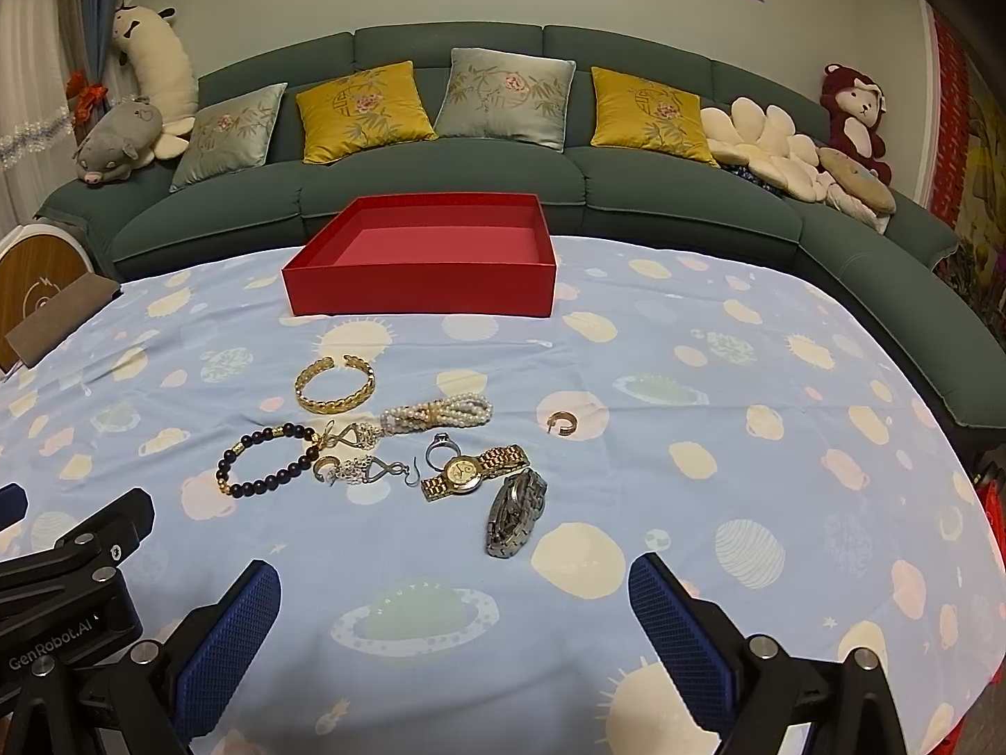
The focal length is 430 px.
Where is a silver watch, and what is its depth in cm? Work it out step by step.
Location: (514, 513)
Opposite edges: (493, 502), (534, 524)
Span in pixels = √((534 − 493)² + (524 − 502)²) = 47 px
Actual span ≈ 2.4 cm
Depth = focal length × actual span / span in pixels = 430 × 2.4 / 47 = 22.0 cm
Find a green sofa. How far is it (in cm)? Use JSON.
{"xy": [450, 171], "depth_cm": 89.4}
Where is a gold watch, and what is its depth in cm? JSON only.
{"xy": [474, 471], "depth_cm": 23.5}
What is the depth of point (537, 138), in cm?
106.4
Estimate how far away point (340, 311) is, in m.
0.368
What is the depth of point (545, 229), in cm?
38.4
